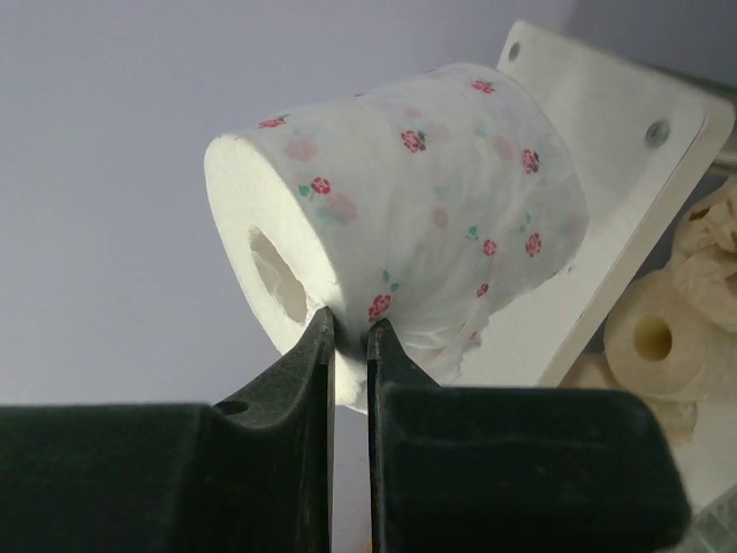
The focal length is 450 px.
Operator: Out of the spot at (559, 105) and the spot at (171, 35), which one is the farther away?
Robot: spot at (171, 35)
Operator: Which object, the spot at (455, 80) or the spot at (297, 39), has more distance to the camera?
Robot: spot at (297, 39)
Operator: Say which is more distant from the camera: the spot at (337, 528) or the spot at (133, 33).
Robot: spot at (133, 33)
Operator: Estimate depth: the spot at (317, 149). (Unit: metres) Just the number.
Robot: 0.130
